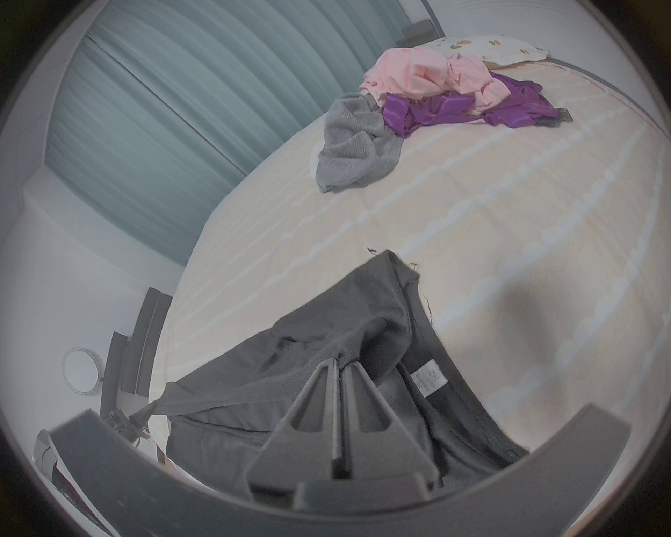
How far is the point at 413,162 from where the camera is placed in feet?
0.759

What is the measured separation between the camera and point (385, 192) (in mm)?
229

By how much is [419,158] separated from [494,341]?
0.250 m

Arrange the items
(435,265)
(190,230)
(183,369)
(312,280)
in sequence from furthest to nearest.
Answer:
(190,230) > (183,369) > (312,280) > (435,265)

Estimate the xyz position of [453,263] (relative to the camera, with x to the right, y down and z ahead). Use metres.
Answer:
(0.104, -0.005, 0.141)

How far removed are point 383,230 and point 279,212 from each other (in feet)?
0.912

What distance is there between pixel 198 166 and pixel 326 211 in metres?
1.650

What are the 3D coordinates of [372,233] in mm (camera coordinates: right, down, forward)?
(45, -41, 208)

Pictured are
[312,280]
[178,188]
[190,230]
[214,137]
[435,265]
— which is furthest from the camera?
[190,230]

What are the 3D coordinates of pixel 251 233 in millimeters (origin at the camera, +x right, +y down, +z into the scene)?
(-214, -89, 435)

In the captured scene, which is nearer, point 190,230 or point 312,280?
point 312,280

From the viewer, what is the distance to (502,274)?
0.113 m

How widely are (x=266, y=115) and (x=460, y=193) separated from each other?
1.452 m

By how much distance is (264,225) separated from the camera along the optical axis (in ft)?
1.345

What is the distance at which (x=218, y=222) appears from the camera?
838 mm

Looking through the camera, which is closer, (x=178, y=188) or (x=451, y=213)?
(x=451, y=213)

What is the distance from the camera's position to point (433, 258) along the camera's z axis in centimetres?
15.4

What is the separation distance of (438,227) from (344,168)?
0.176 metres

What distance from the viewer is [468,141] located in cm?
18.9

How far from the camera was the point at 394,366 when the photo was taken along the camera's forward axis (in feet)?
0.388

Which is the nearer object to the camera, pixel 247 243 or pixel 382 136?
pixel 382 136

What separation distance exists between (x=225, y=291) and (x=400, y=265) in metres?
0.373

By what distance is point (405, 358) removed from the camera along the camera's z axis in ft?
0.395
